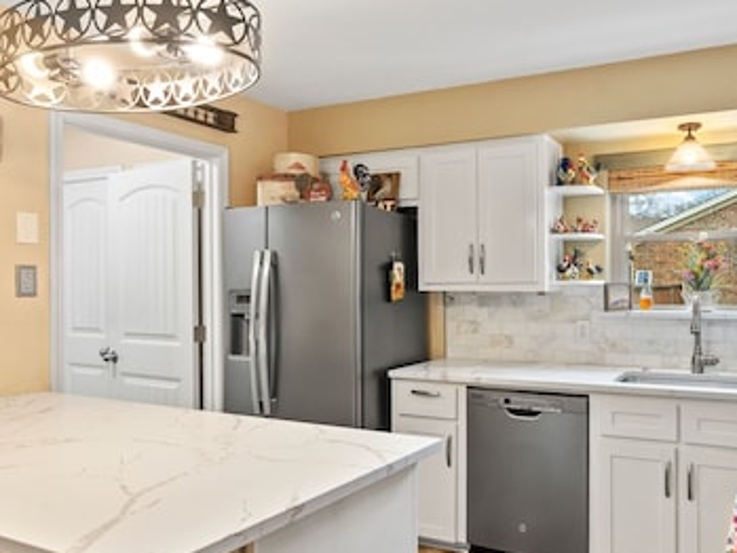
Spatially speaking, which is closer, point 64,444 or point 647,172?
point 64,444

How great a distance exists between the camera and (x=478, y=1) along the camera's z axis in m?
2.56

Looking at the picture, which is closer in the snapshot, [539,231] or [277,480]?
[277,480]

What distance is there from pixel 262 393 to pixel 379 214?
1106 mm

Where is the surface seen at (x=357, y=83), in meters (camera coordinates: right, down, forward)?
(-0.04, -1.05, 3.65)

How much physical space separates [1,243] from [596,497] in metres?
2.65

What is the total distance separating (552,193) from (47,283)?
2.33 metres

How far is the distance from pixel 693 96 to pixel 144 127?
2609 millimetres

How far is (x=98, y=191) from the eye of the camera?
416 cm

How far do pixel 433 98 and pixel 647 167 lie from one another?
4.08 feet

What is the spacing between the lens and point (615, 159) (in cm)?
338

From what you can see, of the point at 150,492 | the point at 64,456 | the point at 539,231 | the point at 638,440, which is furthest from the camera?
the point at 539,231

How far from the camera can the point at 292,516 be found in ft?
3.95

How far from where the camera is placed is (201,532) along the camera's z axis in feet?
3.65

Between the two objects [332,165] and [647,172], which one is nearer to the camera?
[647,172]

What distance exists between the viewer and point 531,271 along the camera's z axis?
10.6 feet

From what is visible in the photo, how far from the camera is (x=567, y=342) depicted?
11.2ft

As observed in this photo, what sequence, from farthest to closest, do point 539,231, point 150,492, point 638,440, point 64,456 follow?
point 539,231 > point 638,440 > point 64,456 > point 150,492

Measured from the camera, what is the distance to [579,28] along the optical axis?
275cm

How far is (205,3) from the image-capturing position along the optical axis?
1.54 meters

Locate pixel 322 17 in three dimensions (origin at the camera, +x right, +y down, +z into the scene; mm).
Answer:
(-174, -1075, 2818)

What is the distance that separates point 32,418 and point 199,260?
1680 millimetres

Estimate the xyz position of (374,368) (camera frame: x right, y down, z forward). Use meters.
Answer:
(0.05, 0.47, 3.31)
